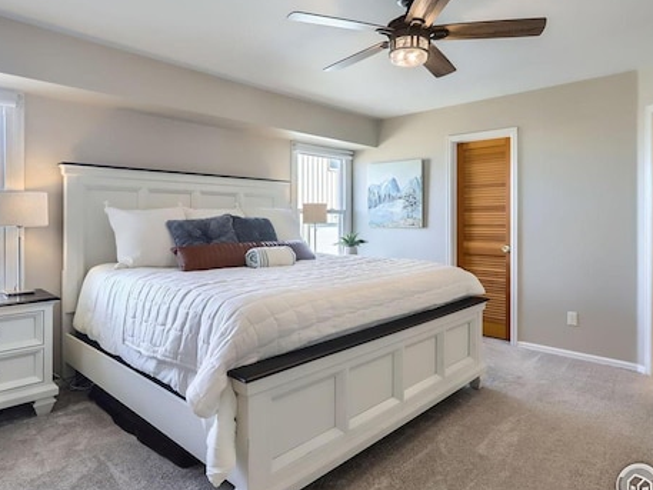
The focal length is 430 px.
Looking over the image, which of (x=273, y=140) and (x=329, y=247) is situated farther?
(x=329, y=247)

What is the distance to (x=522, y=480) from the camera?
1951 millimetres

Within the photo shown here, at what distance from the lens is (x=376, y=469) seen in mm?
2061

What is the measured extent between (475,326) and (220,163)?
2.68m

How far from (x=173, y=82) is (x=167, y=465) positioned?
2.65 meters

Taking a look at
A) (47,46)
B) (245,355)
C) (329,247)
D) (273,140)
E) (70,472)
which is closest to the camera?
(245,355)

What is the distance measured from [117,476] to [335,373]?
1109mm

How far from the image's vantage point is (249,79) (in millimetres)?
3597

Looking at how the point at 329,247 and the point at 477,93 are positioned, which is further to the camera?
the point at 329,247

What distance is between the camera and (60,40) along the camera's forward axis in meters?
2.74

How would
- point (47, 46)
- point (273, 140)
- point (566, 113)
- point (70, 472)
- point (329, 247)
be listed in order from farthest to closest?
point (329, 247) > point (273, 140) > point (566, 113) > point (47, 46) > point (70, 472)

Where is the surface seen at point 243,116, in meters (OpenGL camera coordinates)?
(-0.73, 1.15, -3.77)

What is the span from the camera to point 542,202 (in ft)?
12.8

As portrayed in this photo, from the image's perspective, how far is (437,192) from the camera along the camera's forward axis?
4.64 metres

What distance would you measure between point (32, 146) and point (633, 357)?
4857mm

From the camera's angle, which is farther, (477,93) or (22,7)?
(477,93)

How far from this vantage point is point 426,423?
2.53 meters

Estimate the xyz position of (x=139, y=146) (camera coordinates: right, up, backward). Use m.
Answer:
(-1.54, 0.82, -3.52)

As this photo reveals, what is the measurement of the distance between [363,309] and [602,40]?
8.05 feet

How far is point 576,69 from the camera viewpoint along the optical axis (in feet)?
10.9

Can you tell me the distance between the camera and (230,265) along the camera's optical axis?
9.70 feet

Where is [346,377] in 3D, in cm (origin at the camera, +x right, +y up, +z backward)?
(9, -62, -200)

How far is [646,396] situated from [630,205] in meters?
1.48
